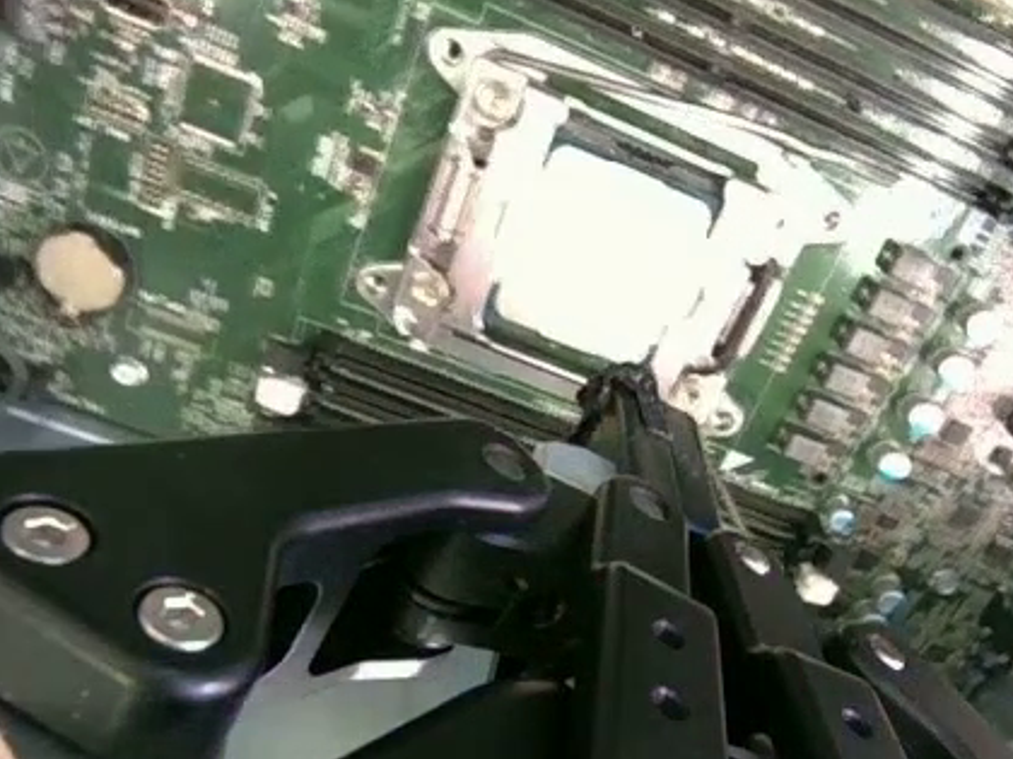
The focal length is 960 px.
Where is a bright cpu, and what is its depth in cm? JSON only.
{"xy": [601, 256], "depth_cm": 22.3}
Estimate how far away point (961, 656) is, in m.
0.292
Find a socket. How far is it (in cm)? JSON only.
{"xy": [440, 220], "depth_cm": 22.1}
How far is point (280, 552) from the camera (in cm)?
8.7
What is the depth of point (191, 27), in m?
0.207
